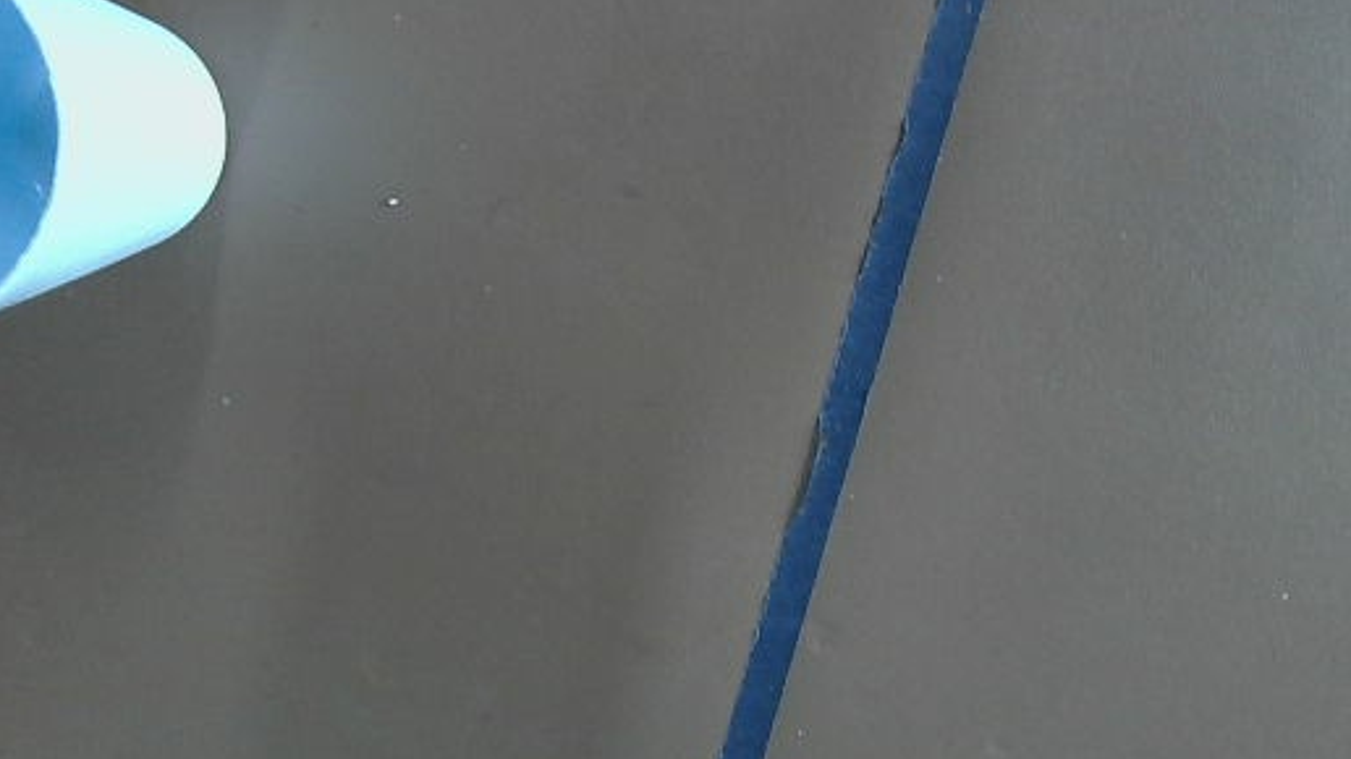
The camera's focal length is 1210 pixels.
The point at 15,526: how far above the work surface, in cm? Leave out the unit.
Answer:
0.0
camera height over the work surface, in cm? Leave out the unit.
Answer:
28.6
